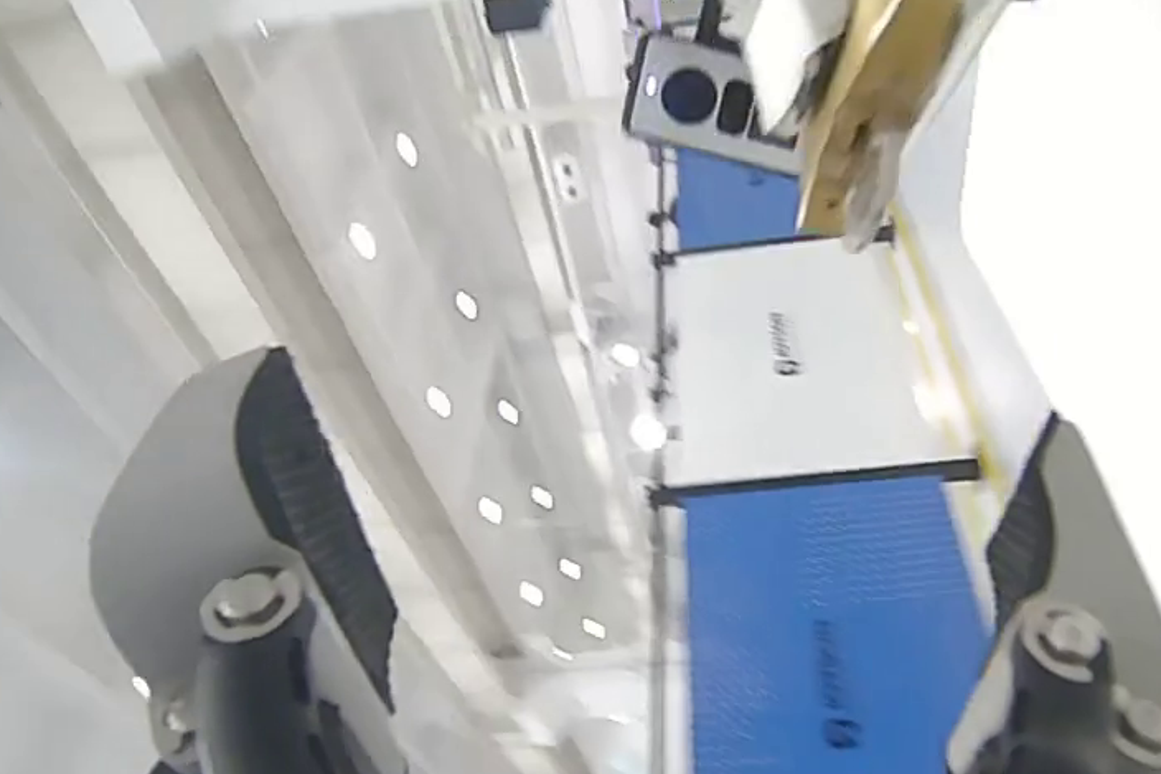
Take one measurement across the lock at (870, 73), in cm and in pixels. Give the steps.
True span ≈ 1.6 cm
Opposite edges: (834, 61), (932, 95)
Span in the image = √((932 - 834)² + (95 - 61)²) = 104 px
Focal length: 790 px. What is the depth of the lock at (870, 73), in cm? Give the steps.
Distance = focal length · true span / span in the image = 790 · 1.6 / 104 = 12.2 cm
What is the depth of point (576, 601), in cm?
630.8
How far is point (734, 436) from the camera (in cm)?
291.2
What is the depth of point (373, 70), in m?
5.028
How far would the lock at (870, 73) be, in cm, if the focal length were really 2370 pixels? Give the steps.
Distance = focal length · true span / span in the image = 2370 · 1.6 / 104 = 36.5 cm
